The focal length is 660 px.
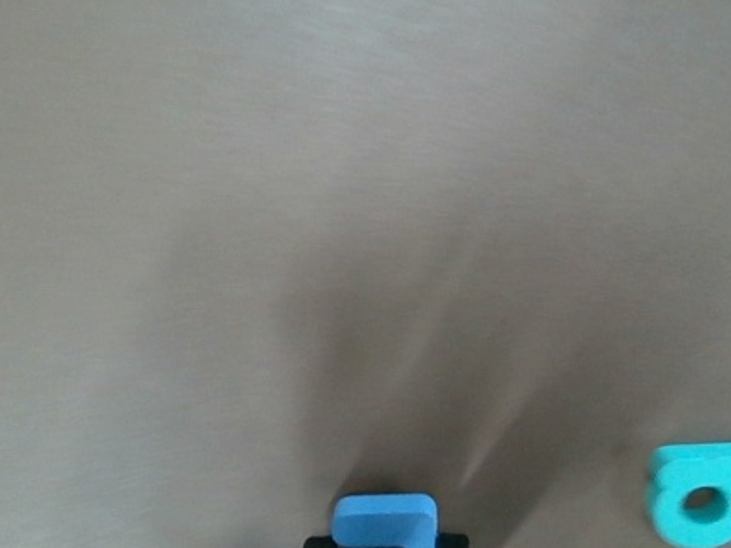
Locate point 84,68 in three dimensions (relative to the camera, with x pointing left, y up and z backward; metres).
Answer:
(0.057, 0.042, -0.144)

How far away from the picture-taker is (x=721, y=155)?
14.0 cm

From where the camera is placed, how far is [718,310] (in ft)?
0.48

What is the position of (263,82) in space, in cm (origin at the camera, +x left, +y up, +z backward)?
(2.1, 4.0, -14.3)

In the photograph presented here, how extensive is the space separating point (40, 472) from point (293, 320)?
0.07m

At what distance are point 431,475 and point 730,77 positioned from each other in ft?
0.37

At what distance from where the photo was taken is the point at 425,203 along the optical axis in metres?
0.14

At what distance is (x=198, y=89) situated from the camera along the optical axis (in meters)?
0.14

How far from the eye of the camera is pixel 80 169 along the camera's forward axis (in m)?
0.15

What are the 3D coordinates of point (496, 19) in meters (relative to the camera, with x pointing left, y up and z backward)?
(-0.027, 0.053, -0.139)

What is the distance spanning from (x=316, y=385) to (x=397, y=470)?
1.13 inches

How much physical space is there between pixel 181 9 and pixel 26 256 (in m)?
0.06

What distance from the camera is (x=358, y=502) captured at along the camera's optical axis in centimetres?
14.8

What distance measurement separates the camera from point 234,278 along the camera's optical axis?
15.0 cm

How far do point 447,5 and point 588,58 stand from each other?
32 millimetres

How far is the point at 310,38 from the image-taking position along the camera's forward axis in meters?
0.14

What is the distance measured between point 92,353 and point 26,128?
0.163ft

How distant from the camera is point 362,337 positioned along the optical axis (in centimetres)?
15.1
